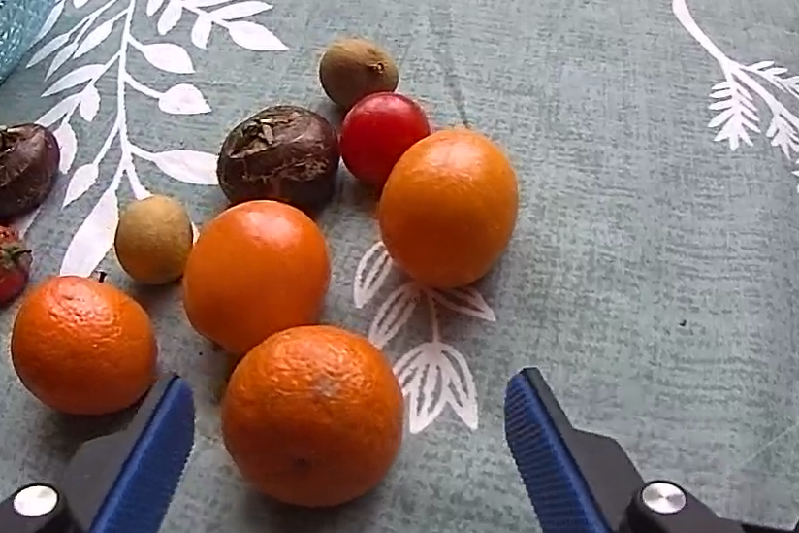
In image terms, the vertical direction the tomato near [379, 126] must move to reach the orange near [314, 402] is down.
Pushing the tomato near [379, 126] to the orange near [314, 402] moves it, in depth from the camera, closer
